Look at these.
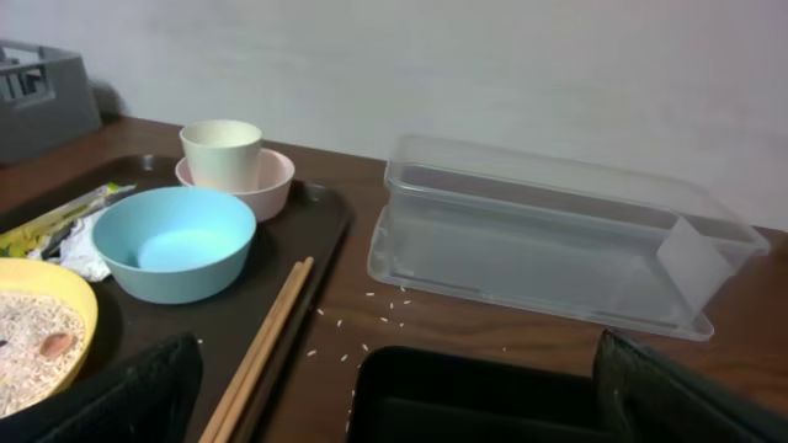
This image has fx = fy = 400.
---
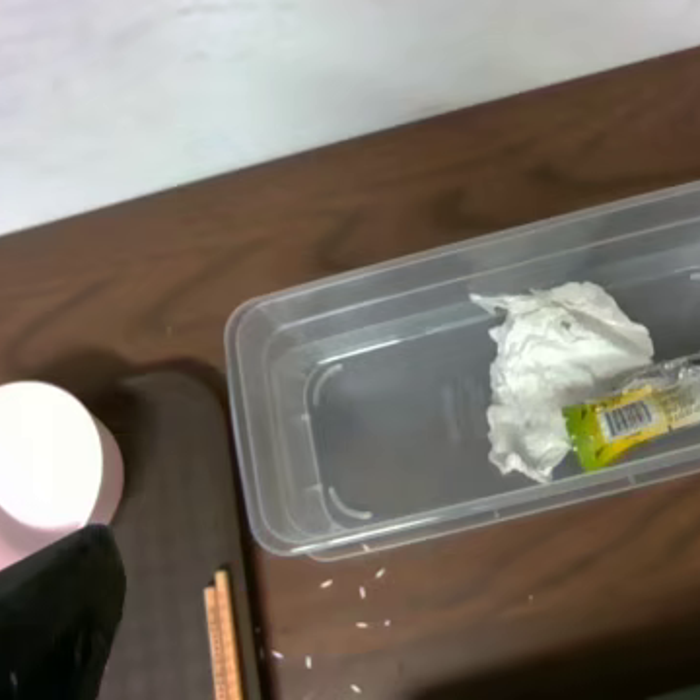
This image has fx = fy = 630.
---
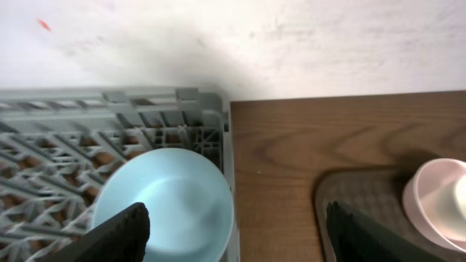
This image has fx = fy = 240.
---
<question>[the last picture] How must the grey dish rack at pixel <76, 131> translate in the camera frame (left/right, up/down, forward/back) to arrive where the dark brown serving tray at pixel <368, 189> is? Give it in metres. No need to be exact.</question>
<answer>right: 0.44 m, down: 0.08 m and back: 0.02 m</answer>
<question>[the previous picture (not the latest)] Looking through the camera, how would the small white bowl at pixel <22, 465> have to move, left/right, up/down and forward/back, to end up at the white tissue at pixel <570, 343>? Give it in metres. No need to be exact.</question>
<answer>right: 0.35 m, up: 0.08 m and back: 0.03 m</answer>
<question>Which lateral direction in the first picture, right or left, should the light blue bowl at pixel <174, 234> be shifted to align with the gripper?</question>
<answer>right</answer>
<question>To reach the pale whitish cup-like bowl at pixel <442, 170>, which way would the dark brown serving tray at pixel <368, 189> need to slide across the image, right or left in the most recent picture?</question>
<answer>right</answer>
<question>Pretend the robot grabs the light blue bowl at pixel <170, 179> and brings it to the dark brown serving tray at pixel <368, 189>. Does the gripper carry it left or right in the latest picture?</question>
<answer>right</answer>
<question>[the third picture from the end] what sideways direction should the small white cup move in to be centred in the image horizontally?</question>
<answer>right</answer>
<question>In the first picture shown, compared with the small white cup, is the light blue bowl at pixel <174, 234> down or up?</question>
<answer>down</answer>
